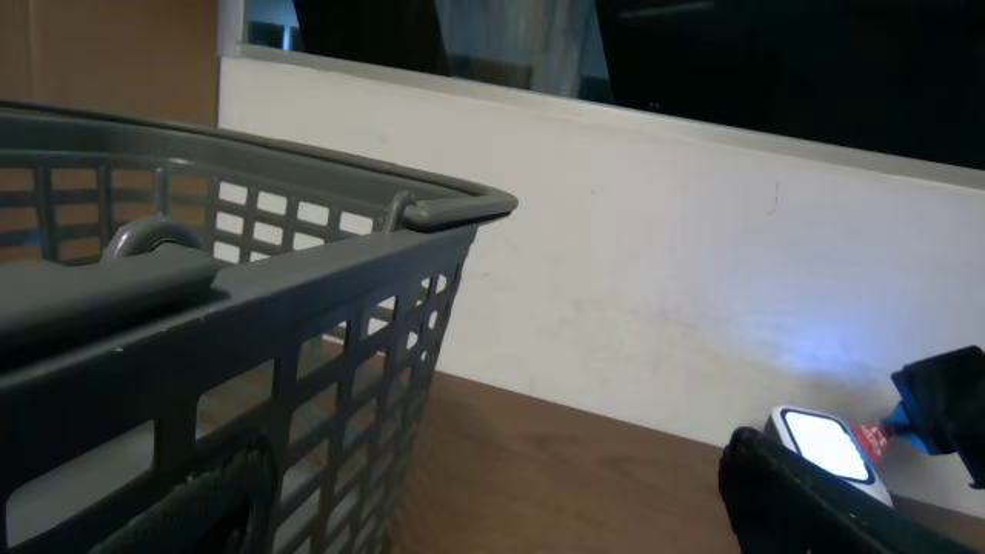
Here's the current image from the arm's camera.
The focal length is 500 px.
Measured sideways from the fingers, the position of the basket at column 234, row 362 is 4.7 cm left.
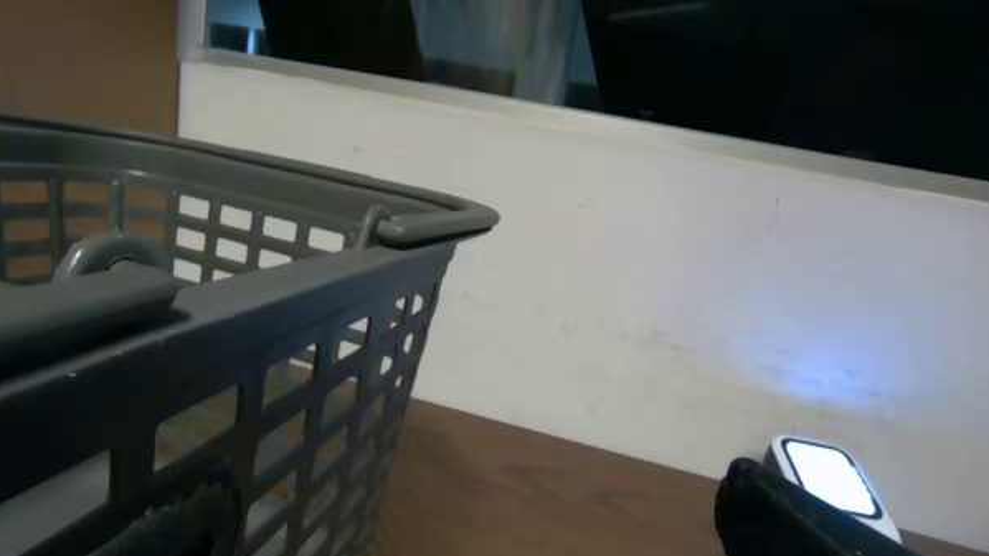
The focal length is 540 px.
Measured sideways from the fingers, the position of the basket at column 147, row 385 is 4.8 cm left.
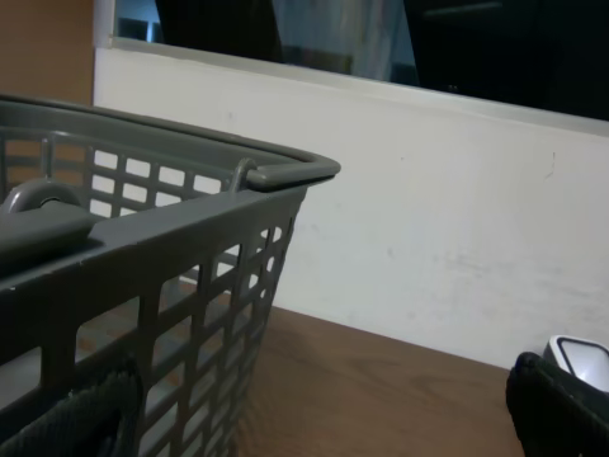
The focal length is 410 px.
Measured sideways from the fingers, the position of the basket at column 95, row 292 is 4.6 cm left.
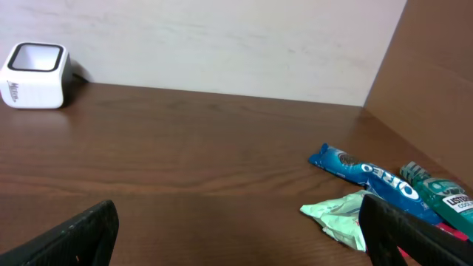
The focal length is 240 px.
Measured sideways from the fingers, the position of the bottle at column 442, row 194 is 31.1 cm right.
